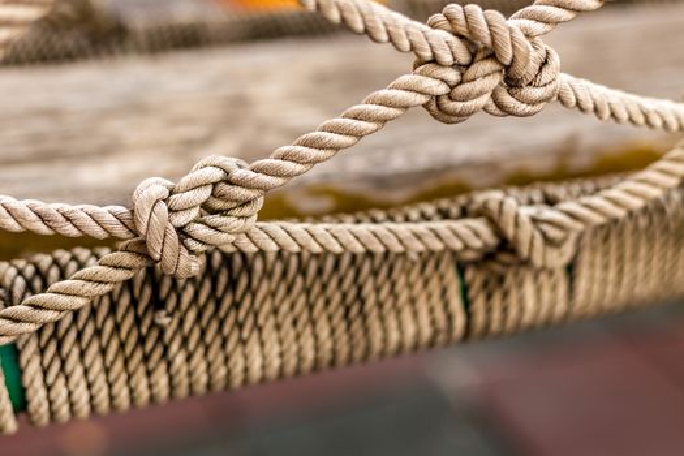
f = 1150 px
Input: Find the distance between the spot at column 12, row 98 and the camera. A rough figure will do. Spell it out.
Output: Seven hundred ten millimetres.
Input: Find the distance between the large knot near column 495, row 68 and the camera. A rough figure will do. Spell it out.
Output: Four hundred seventy-nine millimetres.
Input: Find the distance between the spot at column 176, row 117 and the camera. A rough figure will do. Spell it out.
Output: Six hundred seventy-four millimetres.
Input: Find the distance between the spot at column 119, row 219 and the camera. A rough figure will do. Spell it out.
Output: Four hundred eighty millimetres.
Input: Find the distance between the spot at column 653, row 76 and the camera. A rough figure will do. Spell it out.
Output: Seven hundred thirteen millimetres.
Input: How far apart, point to point, are the large knot near column 495, row 68 and the spot at column 176, row 117? A rough figure will do. Spell it out.
Output: Two hundred fifty-three millimetres.
Input: Work out how far the spot at column 119, row 219 is from the spot at column 653, row 76. A rough figure will do. Spell it out.
Output: Three hundred eighty millimetres.
